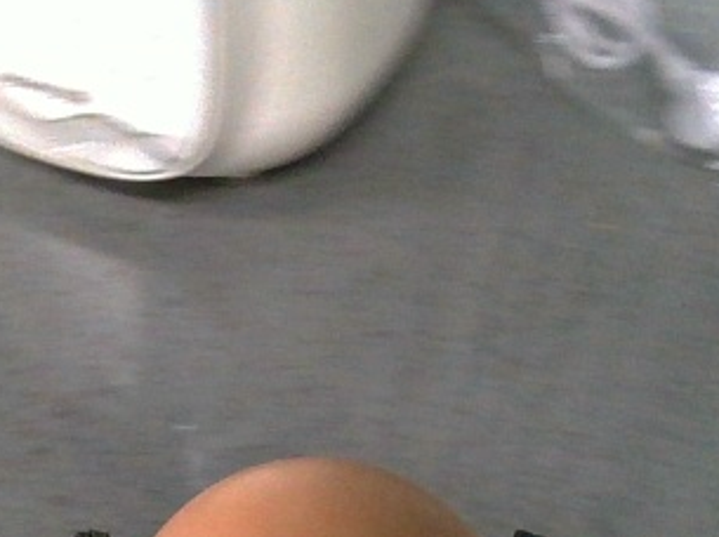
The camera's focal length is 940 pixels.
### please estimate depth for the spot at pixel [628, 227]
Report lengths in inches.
Maybe 15.8 inches.

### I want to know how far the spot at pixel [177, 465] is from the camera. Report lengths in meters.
0.298 meters, roughly.

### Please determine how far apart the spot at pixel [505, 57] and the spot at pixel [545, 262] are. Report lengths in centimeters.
My estimate is 14.7 centimeters.

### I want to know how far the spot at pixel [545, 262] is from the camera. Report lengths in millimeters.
383 millimeters from the camera.

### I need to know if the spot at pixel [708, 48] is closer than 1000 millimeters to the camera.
Yep.

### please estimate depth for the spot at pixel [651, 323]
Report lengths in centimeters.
That's 36.2 centimeters.

